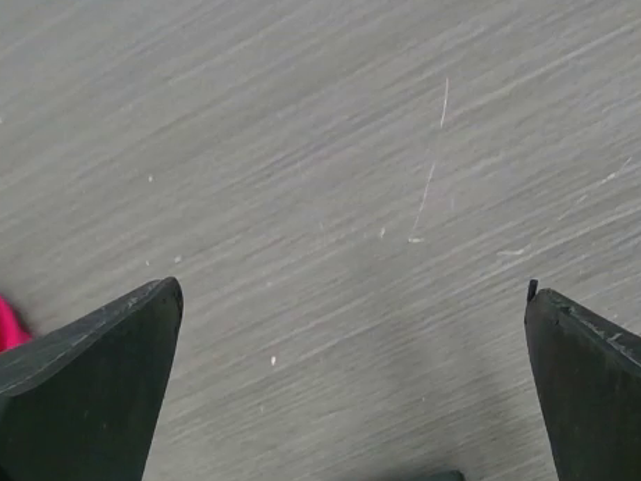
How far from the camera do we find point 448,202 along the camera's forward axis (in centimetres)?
30.5

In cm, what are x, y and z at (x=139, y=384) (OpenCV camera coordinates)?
(-3.8, 3.0, 12.9)

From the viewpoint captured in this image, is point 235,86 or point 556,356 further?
point 235,86

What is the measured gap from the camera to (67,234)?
40.4 cm

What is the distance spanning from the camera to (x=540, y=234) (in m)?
0.281

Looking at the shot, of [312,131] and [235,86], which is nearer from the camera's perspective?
[312,131]

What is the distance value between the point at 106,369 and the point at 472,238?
215 mm

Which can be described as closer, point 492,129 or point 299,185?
point 492,129

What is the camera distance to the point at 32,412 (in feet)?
0.290

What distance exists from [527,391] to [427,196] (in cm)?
10.9

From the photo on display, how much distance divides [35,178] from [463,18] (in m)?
0.310

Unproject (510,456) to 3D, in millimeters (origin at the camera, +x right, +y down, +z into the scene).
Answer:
(82, 93, 252)

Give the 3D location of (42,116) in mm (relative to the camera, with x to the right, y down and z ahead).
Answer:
(-205, -92, 457)

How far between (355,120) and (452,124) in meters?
0.057

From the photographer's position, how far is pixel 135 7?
0.460 meters

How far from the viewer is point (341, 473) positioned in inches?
10.99

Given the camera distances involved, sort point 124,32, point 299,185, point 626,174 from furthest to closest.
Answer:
point 124,32 > point 299,185 > point 626,174

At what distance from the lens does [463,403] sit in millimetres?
268

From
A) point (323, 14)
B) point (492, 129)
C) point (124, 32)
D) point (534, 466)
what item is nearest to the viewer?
point (534, 466)

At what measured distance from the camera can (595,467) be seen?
103 mm

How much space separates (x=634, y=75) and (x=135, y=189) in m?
0.299

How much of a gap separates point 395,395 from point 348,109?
0.542 ft

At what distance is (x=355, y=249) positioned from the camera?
1.038ft
